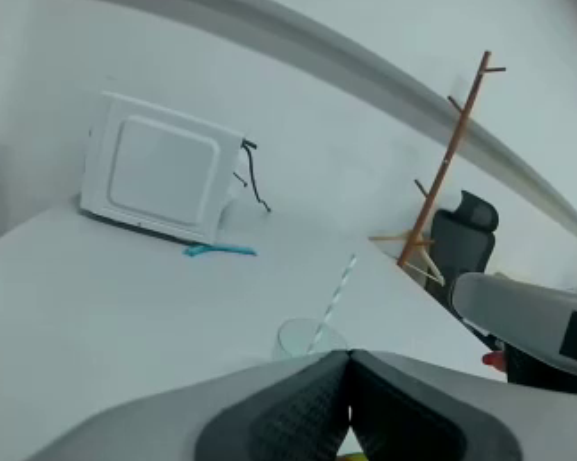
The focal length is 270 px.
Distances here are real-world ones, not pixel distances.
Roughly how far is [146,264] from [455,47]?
1351mm

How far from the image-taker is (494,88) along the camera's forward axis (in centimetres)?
96.6

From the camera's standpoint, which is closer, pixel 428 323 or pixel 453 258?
pixel 428 323

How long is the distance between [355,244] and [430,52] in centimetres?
87.1

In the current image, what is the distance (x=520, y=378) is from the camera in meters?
0.093

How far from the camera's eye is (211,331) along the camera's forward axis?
0.366 meters

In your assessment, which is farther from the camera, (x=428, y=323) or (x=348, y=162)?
(x=348, y=162)

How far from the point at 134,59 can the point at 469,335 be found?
1420 millimetres

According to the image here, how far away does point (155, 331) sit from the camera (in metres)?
0.332

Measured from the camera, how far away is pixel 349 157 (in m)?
1.133

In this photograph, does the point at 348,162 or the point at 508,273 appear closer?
the point at 348,162

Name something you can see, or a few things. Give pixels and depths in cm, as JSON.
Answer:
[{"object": "cup", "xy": [305, 335], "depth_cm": 28.1}]

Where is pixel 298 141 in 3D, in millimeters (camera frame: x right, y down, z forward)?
(33, -367, 1077)

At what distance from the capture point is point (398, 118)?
1.099 meters

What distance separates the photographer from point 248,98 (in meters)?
0.997

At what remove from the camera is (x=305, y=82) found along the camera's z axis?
1000mm

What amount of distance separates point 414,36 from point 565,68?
125.0 cm

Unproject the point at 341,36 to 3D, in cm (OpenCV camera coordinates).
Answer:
(16.5, -71.4, 83.7)
